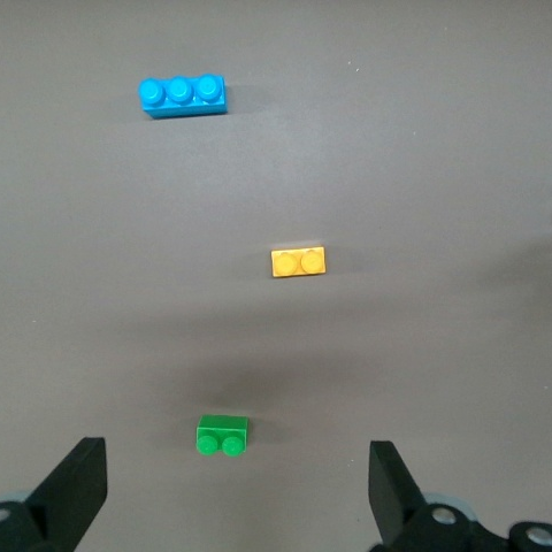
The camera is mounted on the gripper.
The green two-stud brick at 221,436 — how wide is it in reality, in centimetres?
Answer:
4.4 centimetres
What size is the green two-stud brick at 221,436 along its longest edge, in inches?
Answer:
2.6 inches
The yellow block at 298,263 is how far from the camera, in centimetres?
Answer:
52.8 centimetres
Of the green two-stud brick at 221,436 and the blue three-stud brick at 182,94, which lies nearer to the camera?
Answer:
the blue three-stud brick
